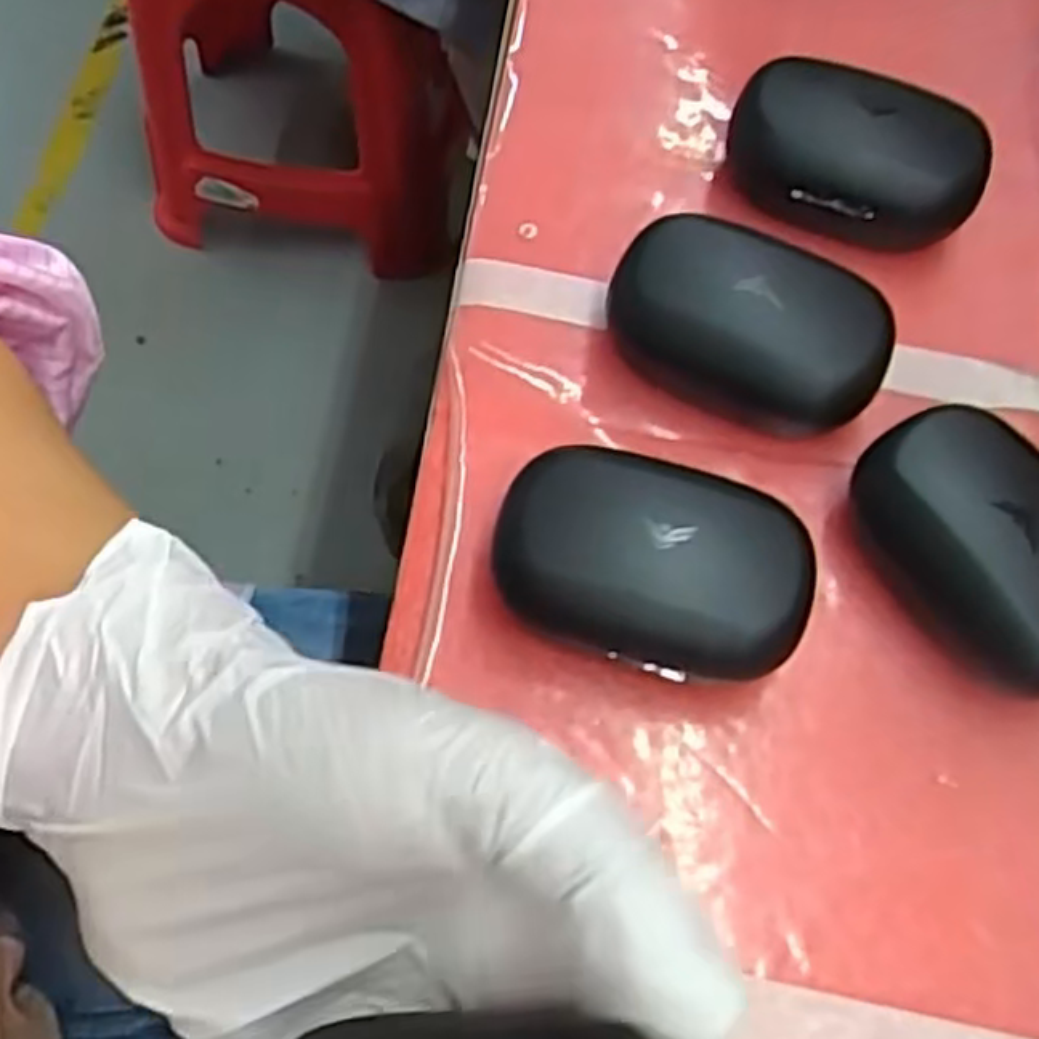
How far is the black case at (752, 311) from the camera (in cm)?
33.5
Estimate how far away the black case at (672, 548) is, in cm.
29.7
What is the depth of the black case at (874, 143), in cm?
36.7
